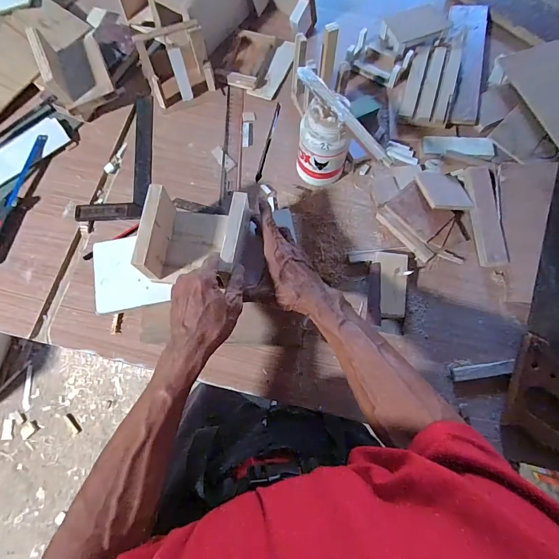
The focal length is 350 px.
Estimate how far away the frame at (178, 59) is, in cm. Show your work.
Opposite edges: (134, 25), (163, 109)
Real size ~ 15.7 cm
Size in the image = sqrt((163 - 134)**2 + (109 - 25)**2) = 89 px
Depth = focal length * real size / size in the image = 350 * 15.7 / 89 = 61.7 cm
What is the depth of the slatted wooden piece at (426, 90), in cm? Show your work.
Opposite edges: (440, 45), (419, 125)
Real size ~ 15.5 cm
Size in the image = sqrt((440 - 419)**2 + (125 - 45)**2) = 83 px
Depth = focal length * real size / size in the image = 350 * 15.5 / 83 = 65.4 cm
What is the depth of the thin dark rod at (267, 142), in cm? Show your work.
Opposite edges: (279, 102), (256, 183)
Real size ~ 15.0 cm
Size in the image = sqrt((279 - 256)**2 + (183 - 102)**2) = 84 px
Depth = focal length * real size / size in the image = 350 * 15.0 / 84 = 62.5 cm
